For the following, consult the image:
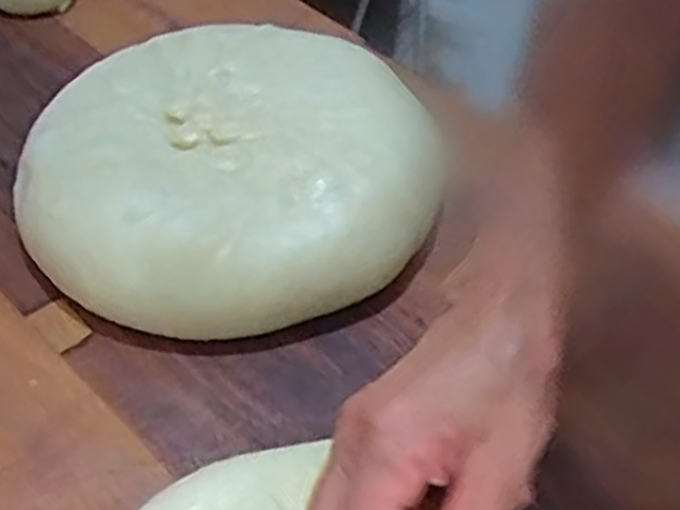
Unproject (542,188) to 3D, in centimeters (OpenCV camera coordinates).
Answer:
(7.6, -2.5, 32.0)

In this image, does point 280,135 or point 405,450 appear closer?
point 405,450

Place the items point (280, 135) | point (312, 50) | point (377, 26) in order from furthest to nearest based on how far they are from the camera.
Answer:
point (377, 26), point (312, 50), point (280, 135)

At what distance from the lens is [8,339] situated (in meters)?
0.438

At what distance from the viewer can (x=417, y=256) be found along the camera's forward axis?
1.622ft

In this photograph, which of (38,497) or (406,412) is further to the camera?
(38,497)

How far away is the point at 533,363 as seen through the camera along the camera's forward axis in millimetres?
280

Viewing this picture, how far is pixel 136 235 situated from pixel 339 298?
117 millimetres

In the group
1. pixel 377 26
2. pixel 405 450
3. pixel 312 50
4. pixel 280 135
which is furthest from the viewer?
pixel 377 26

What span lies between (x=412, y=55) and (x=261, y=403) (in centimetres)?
119.5

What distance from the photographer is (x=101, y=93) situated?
1.713 ft

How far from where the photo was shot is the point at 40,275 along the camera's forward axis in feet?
1.518

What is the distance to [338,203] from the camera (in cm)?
46.4

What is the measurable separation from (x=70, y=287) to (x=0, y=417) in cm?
8.0

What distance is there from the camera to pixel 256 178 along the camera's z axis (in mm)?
471

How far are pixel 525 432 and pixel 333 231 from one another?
20.2cm

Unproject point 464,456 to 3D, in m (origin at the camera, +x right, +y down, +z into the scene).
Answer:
(0.039, 0.064, 0.266)

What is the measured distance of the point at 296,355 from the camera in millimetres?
449

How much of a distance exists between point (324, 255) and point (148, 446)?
135mm

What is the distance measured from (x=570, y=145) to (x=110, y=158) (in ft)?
0.871

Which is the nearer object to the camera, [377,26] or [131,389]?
[131,389]

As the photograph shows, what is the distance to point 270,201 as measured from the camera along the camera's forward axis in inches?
18.10

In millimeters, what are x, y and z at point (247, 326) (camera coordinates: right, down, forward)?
(-50, 38, 448)
